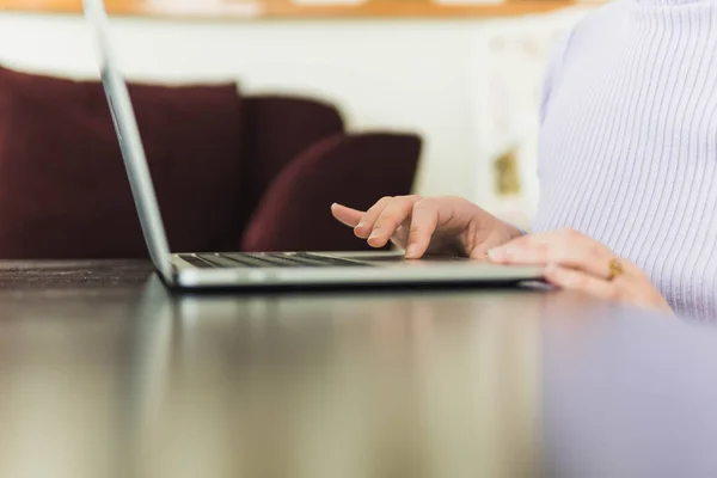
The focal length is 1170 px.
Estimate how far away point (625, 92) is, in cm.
89.9
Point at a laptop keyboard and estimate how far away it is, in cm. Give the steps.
Location: (265, 259)
Edge pixels: (179, 255), (368, 264)
Size in pixels = sqrt((368 - 179)^2 + (264 - 255)^2) = 189 px
Real size ≈ 11.0 cm
Distance = focal length * real size / size in pixels = 1170 * 11.0 / 189 = 68.1 cm
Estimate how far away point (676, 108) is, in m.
0.85
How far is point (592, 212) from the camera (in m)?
0.89
